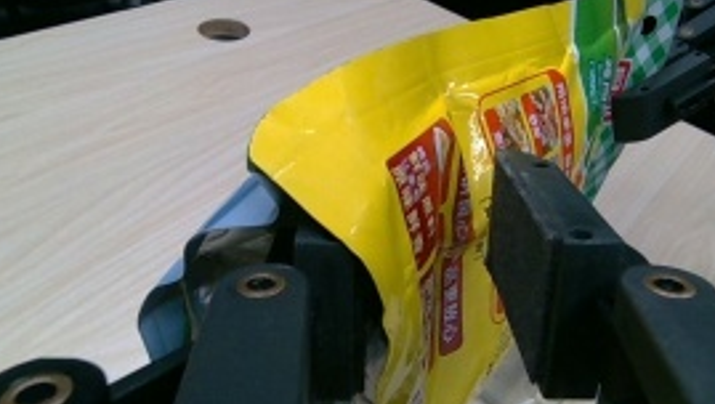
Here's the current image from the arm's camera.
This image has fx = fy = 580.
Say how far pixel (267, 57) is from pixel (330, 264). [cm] 48.4 cm
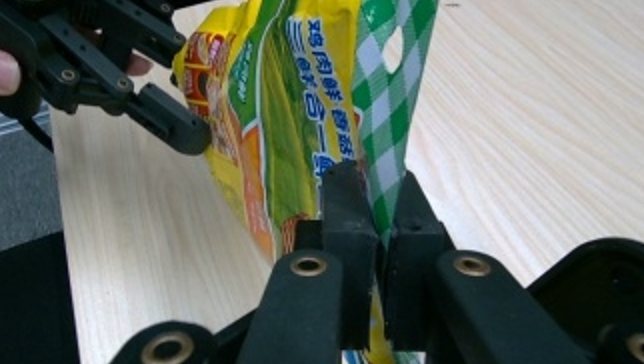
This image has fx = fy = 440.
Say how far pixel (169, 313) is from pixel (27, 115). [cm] 15.1 cm
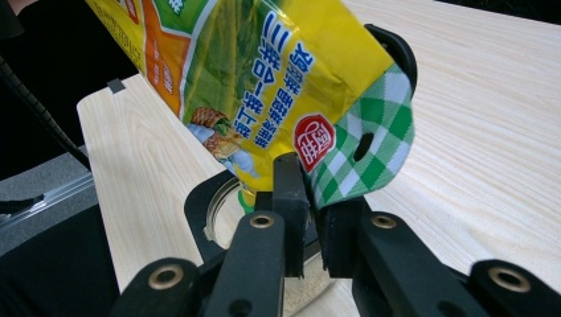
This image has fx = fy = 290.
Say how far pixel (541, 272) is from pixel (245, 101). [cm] 22.4 cm
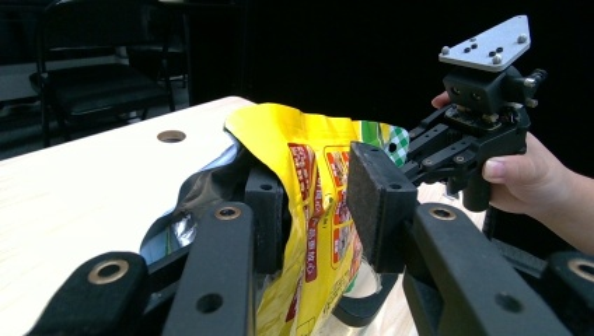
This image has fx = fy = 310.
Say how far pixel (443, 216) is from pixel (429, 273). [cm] 1.4 cm
